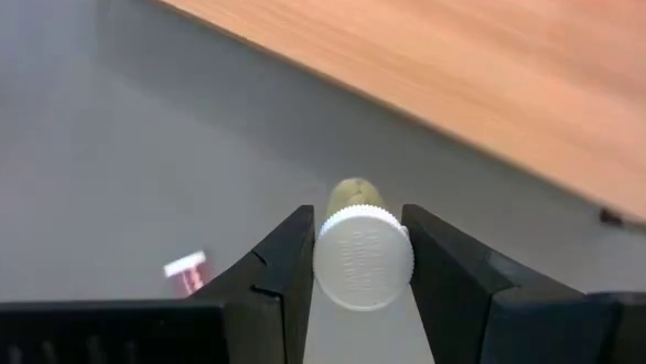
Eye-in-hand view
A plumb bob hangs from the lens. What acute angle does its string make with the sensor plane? 81°
